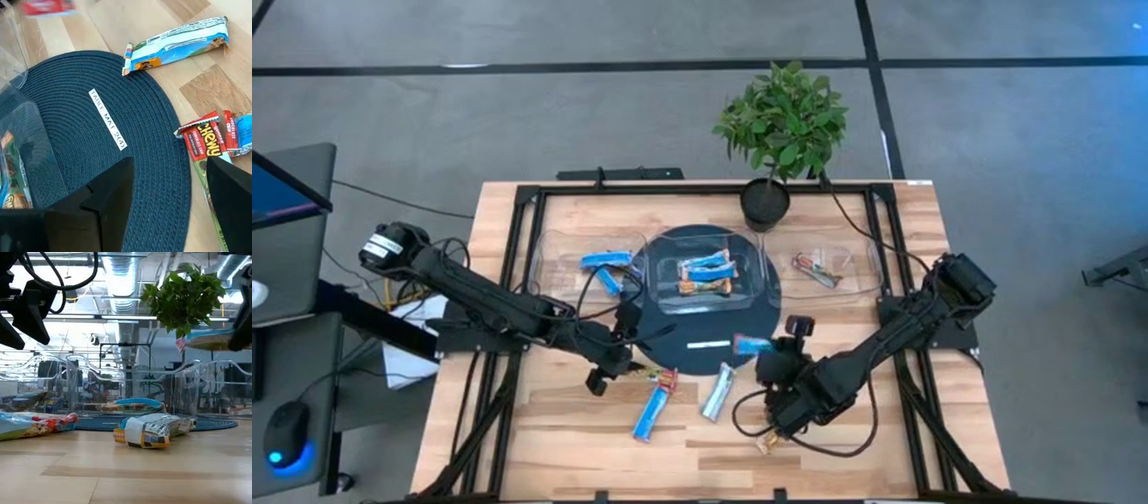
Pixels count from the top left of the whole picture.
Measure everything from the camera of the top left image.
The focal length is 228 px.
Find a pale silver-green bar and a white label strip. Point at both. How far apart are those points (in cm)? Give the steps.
Pale silver-green bar: at (176, 42), depth ≈ 24.2 cm
White label strip: at (107, 119), depth ≈ 26.3 cm
Offset across the image ≈ 11.3 cm
Depth offset = 26.3 - 24.2 = 2.1 cm
Straight-line distance = sqrt(offset across the image^2 + depth offset^2) = sqrt(11.3^2 + 2.1^2) = 11.5 cm
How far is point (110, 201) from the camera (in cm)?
6.9
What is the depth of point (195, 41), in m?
0.233
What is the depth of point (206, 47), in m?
0.237
